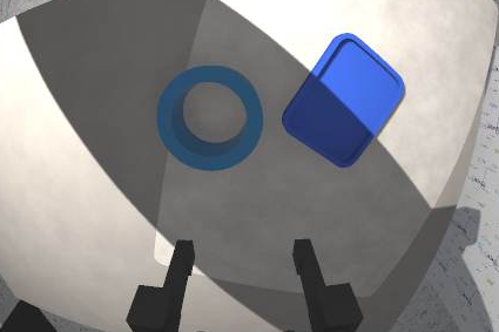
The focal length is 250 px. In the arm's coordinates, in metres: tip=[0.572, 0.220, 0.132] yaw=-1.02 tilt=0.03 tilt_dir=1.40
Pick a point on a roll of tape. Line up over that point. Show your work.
Roll of tape: at (195, 146)
Spot straight below the gripper: (245, 158)
Gap right in the picture ≈ -0.055 m
Gap up in the picture ≈ 0.025 m
Picture right, in the arm's axes = (cos(yaw), sin(yaw)) = (cos(-1.02), sin(-1.02)) = (0.523, -0.852)
Picture up, in the arm's axes = (-sin(yaw), cos(yaw)) = (0.852, 0.523)
Move = gap right · picture right + gap up · picture up = -0.055 · (0.523, -0.852) + 0.025 · (0.852, 0.523) = (-0.007, 0.060) m
New position = tip + move = (0.572, 0.220) + (-0.007, 0.060) = (0.565, 0.280) m
Distance to move = √((-0.007)² + 0.060²) = 0.060 m
Lined up before the move (within 0.02 m)? 0.060 ≥ 0.02, so no
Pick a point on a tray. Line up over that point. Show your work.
Tray: at (343, 101)
Spot straight below the gripper: (245, 158)
Gap right in the picture ≈ 0.116 m
Gap up in the picture ≈ 0.073 m
Picture right, in the arm's axes = (cos(yaw), sin(yaw)) = (cos(-1.02), sin(-1.02)) = (0.523, -0.852)
Picture up, in the arm's axes = (-sin(yaw), cos(yaw)) = (0.852, 0.523)
Move = gap right · picture right + gap up · picture up = 0.116 · (0.523, -0.852) + 0.073 · (0.852, 0.523) = (0.123, -0.061) m
New position = tip + move = (0.572, 0.220) + (0.123, -0.061) = (0.695, 0.159) m
Distance to move = √(0.123² + (-0.061)²) = 0.137 m
Lined up before the move (within 0.02 m)? 0.137 ≥ 0.02, so no
